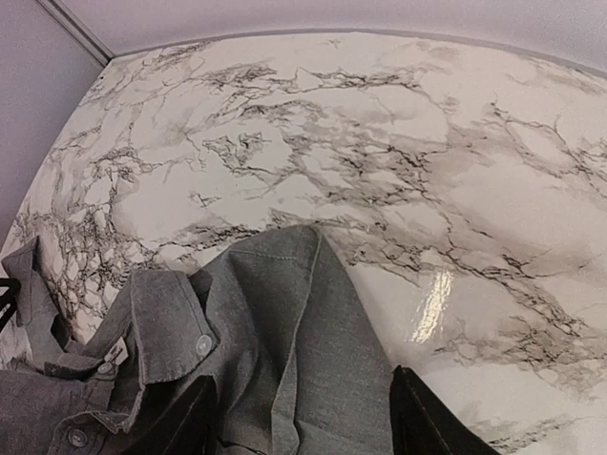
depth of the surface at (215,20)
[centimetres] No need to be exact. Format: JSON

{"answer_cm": 38}

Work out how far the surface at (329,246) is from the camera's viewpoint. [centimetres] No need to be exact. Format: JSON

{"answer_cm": 21}

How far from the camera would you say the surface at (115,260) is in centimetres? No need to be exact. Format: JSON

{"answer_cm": 28}

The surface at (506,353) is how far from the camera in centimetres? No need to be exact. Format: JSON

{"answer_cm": 15}

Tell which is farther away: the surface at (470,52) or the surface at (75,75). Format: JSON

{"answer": "surface at (75,75)"}

